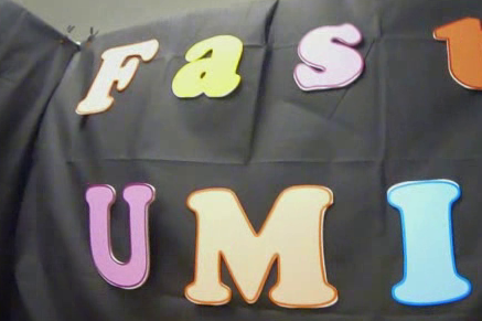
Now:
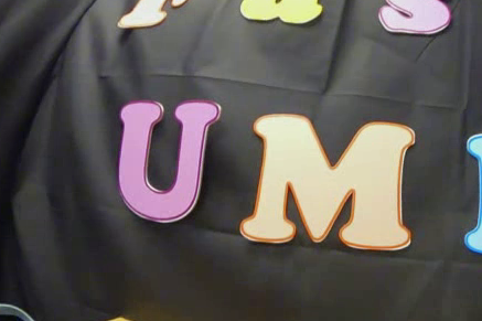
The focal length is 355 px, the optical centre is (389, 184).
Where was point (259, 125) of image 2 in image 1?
[191, 200]
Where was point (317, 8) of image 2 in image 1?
[235, 78]
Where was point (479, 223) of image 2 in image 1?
[405, 275]
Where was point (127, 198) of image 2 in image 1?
[99, 268]
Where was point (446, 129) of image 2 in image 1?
[365, 183]
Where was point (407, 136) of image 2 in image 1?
[325, 196]
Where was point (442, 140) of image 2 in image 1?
[362, 195]
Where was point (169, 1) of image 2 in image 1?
[115, 85]
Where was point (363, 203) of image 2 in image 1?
[288, 265]
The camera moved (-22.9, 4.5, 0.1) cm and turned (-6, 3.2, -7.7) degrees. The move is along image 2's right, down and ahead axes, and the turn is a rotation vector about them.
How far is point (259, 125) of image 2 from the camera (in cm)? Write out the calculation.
Match in image 1: (191, 200)
Lens distortion: too large to triangulate
Depth ≈ 73.2 cm
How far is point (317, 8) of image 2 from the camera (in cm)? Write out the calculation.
Match in image 1: (235, 78)
Lens distortion: too large to triangulate
Depth ≈ 81.9 cm
